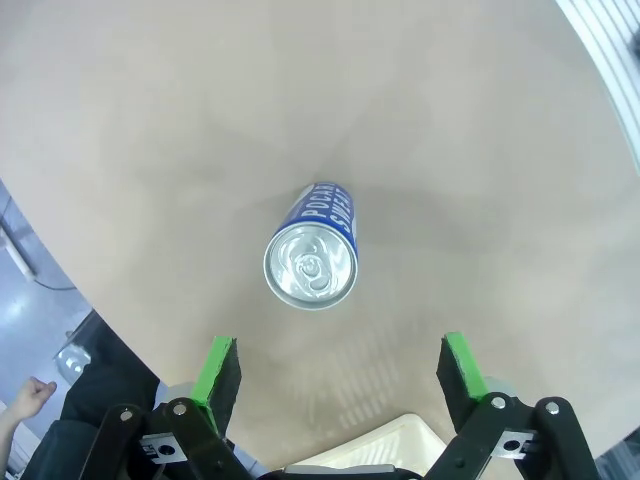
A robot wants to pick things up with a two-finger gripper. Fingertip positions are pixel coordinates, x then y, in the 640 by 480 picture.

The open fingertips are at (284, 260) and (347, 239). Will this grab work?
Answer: No

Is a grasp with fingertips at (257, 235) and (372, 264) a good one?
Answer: Yes

